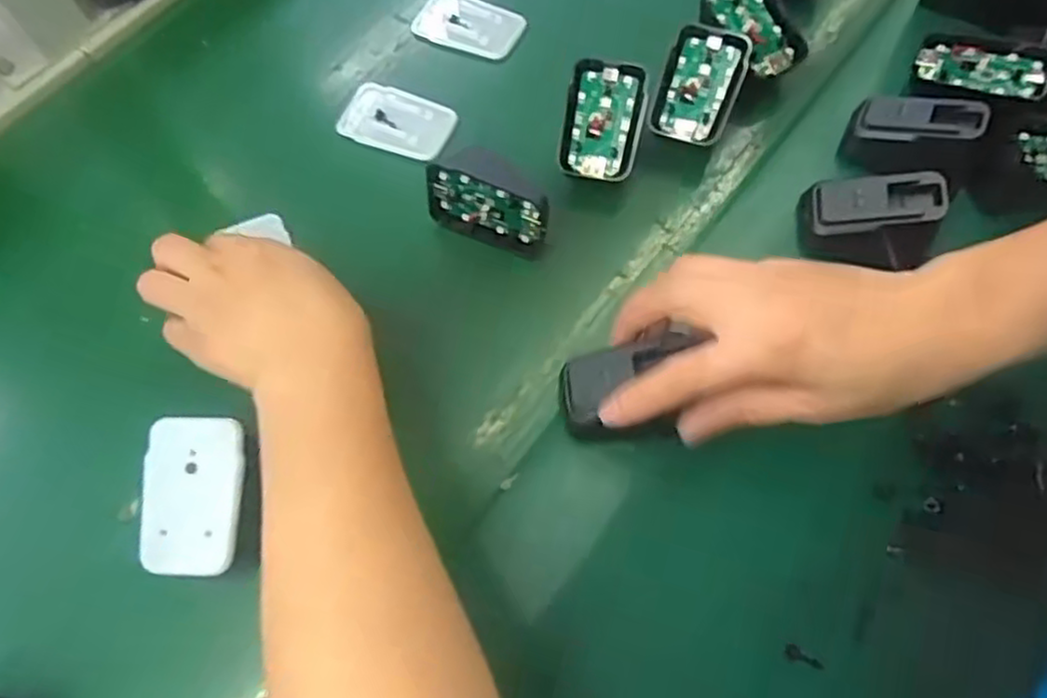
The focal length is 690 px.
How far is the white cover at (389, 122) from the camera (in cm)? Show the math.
Endpoints: (347, 105), (448, 141)
True size ≈ 6.7 cm
Size in pixels = √((448 - 347)² + (141 - 105)²) = 107 px
Depth = focal length · true size / size in pixels = 690 · 6.7 / 107 = 43.2 cm
